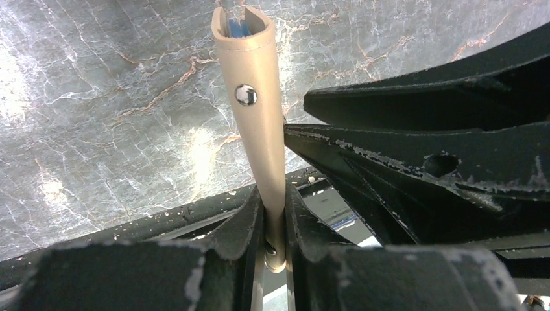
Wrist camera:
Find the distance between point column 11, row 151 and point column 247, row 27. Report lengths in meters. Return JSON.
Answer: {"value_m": 0.162}
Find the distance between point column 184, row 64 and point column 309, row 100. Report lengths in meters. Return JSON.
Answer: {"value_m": 0.097}
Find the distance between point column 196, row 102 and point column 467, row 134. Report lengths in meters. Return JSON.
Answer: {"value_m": 0.171}
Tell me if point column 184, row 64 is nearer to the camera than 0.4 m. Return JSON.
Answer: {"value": true}
